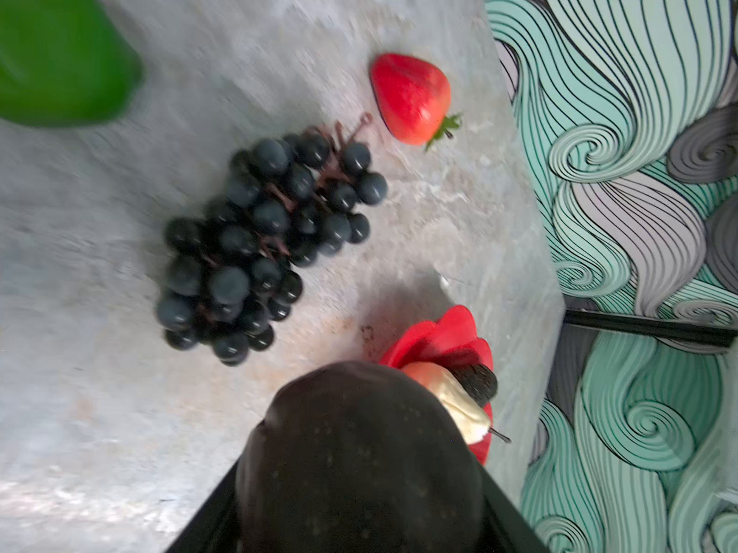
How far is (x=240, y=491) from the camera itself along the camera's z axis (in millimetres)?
63

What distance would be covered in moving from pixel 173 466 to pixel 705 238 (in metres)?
0.808

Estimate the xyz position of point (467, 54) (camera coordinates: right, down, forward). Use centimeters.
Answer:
(11.6, -24.9, 38.3)

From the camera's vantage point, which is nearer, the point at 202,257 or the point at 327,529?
the point at 327,529

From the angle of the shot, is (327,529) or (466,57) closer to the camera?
(327,529)

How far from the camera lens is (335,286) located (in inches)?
9.96

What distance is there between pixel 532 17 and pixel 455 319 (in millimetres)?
392

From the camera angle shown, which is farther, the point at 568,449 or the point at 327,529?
the point at 568,449

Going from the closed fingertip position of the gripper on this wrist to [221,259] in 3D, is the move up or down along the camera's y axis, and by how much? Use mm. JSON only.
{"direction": "up", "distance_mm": 60}

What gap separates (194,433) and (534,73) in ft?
1.902

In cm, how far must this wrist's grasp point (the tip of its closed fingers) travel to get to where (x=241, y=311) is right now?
10.0

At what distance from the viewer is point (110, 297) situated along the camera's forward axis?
0.147 m

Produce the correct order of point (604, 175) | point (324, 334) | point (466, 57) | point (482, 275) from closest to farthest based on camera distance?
point (324, 334)
point (466, 57)
point (482, 275)
point (604, 175)

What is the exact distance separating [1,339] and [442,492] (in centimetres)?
18.4

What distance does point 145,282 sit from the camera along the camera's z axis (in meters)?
0.156

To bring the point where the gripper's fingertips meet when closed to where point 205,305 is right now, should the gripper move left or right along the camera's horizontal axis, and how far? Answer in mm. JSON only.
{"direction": "left", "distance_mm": 77}

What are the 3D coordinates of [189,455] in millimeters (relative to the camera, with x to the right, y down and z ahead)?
(-109, 102, 181)

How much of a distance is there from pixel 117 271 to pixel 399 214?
23.0cm

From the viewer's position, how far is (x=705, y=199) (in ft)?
1.683

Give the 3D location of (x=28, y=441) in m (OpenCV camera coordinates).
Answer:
(-0.156, 0.071, 0.131)

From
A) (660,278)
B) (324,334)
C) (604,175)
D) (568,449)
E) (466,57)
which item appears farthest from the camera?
(568,449)

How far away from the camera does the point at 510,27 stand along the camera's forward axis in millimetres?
437

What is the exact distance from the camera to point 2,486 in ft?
0.414

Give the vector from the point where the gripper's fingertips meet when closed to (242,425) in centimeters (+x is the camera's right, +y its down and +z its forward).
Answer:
(-8.0, 4.1, 10.8)

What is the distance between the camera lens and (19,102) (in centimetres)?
10.0

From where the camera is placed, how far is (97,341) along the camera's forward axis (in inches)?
5.73

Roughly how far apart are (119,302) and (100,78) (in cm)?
9.4
